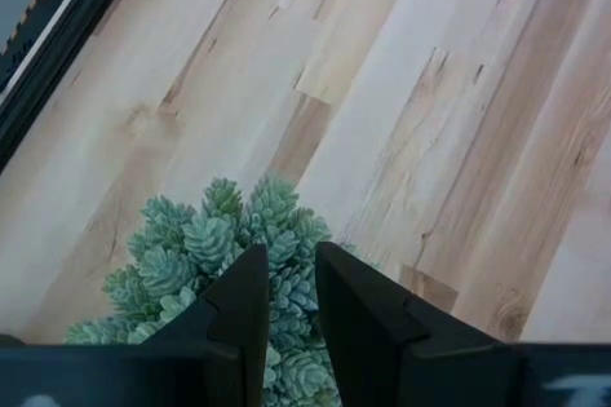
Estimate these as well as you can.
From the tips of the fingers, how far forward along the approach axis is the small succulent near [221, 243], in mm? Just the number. 64
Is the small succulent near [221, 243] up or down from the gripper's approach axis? down
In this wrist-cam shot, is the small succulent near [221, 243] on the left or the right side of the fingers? left
